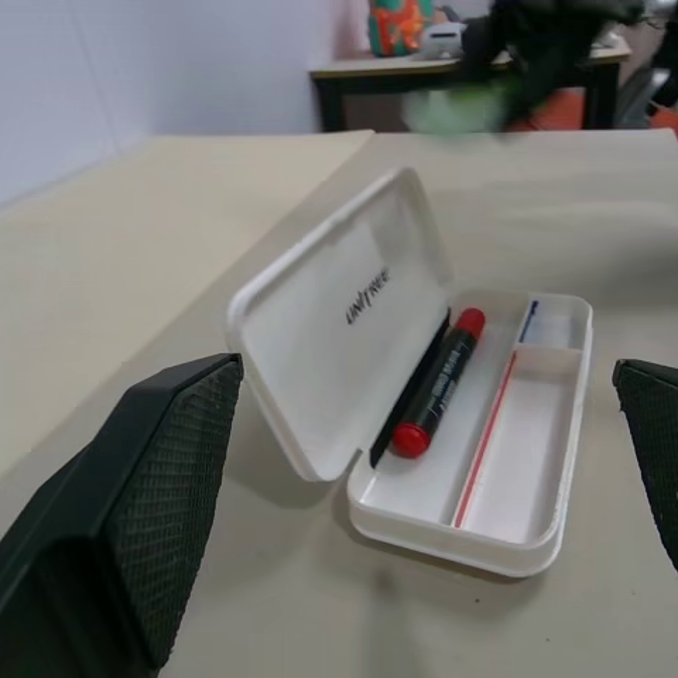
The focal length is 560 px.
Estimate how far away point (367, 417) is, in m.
0.243
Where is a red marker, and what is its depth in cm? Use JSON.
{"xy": [413, 437], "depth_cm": 23.4}
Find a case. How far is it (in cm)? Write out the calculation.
Pixel: (338, 328)
Edge pixels: (272, 264), (569, 490)
Size in the image = √((569 − 272)² + (490 − 264)²) = 373 px
Real size ≈ 14.0 cm
Distance from the camera = focal length × real size / size in the image = 560 × 14.0 / 373 = 21.0 cm
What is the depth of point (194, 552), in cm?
7.8
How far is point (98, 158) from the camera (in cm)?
78.3
